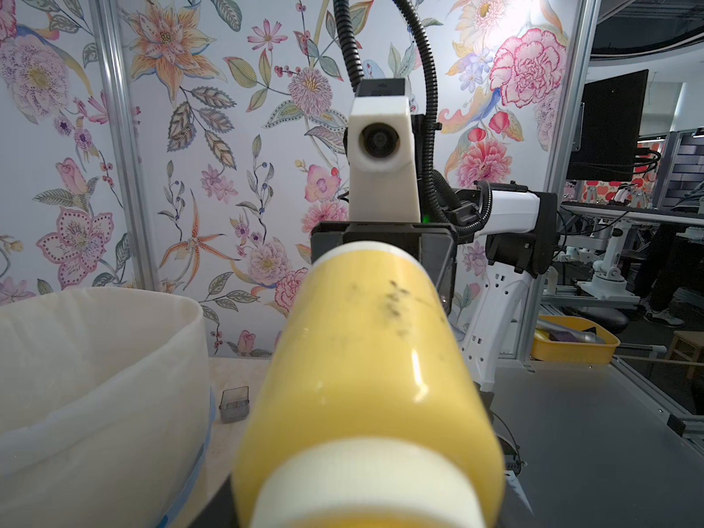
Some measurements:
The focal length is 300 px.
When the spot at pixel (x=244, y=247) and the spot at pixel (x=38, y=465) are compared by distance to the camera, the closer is the spot at pixel (x=38, y=465).
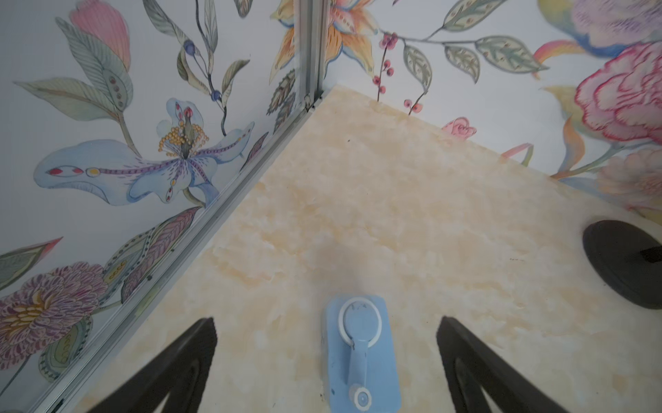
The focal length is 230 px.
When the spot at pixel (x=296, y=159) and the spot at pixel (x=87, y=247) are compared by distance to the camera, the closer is the spot at pixel (x=87, y=247).
